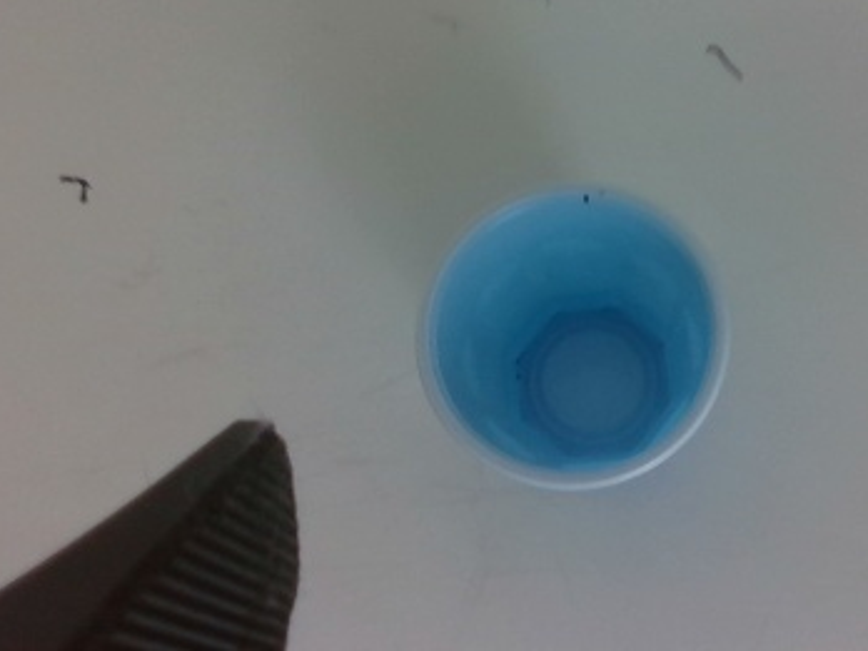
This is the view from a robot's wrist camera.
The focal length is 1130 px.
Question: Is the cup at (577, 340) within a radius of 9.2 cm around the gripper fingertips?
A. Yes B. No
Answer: B

